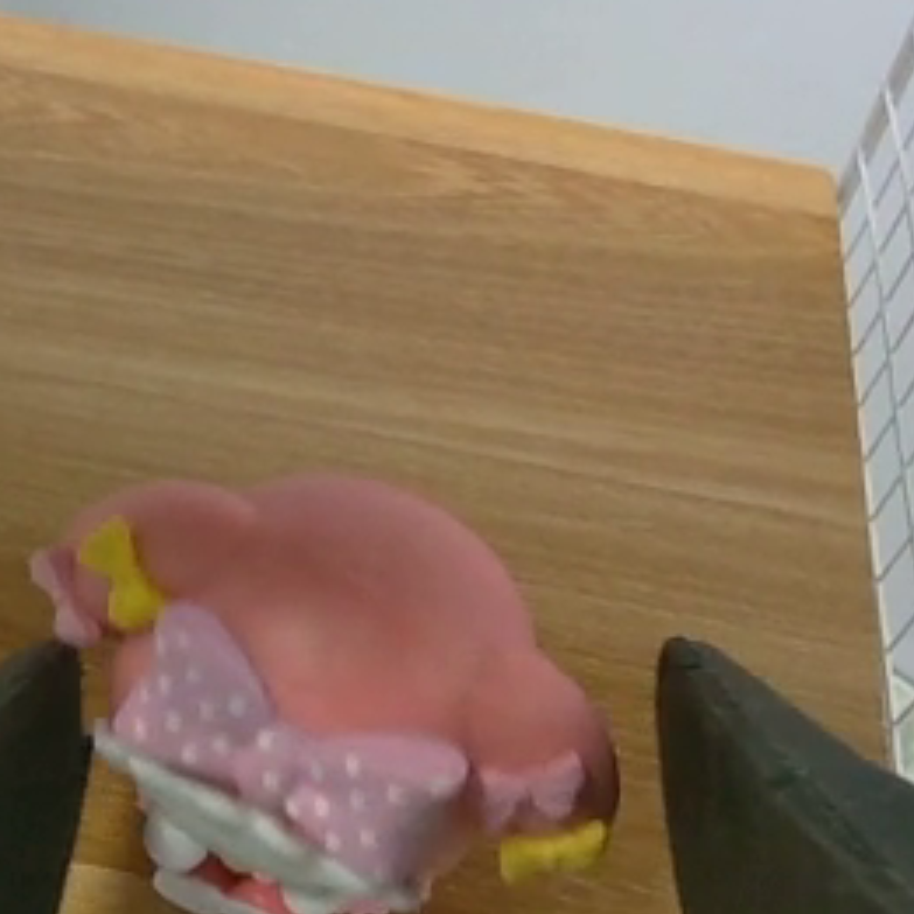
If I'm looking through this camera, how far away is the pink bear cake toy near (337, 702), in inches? 4.6 inches
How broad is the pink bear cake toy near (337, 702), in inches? 1.5 inches
